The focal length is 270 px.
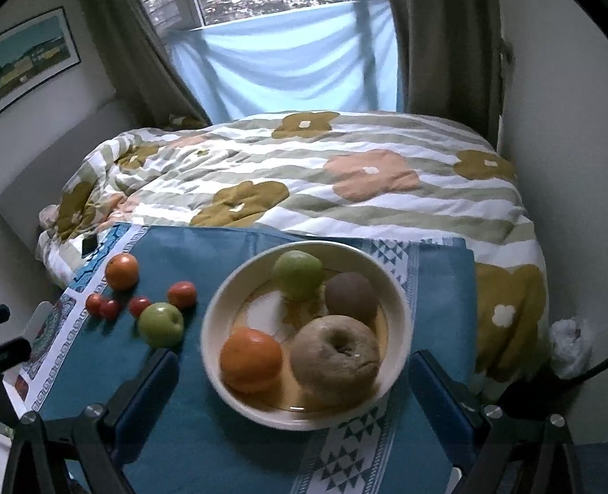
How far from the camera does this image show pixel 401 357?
20.0 cm

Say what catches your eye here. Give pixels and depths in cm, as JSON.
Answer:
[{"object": "dark round fruit", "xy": [350, 296], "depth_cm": 24.4}, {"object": "green apple", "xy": [298, 268], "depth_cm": 26.3}, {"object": "brownish apple", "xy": [334, 360], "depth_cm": 17.6}, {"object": "cream bowl", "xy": [398, 301], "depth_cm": 24.2}]

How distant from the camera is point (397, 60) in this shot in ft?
3.669

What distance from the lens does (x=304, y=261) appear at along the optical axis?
10.42 inches

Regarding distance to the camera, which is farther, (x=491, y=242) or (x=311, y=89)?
(x=311, y=89)

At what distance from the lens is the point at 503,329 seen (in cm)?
38.6

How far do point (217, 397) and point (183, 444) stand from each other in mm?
63

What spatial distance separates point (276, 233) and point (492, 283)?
431 millimetres

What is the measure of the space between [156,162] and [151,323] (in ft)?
3.641

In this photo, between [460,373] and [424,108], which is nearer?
[460,373]

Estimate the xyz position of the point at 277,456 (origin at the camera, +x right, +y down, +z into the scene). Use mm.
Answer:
(-21, 179, 183)

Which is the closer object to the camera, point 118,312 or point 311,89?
point 118,312

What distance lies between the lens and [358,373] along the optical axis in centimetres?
17.2

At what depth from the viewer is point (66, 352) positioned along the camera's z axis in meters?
0.283

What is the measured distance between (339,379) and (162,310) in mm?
201

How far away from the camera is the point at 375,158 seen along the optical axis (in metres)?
0.823

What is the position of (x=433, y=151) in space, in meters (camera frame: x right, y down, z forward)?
(0.446, -0.338, 0.822)

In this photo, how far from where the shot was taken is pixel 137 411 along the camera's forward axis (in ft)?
0.206
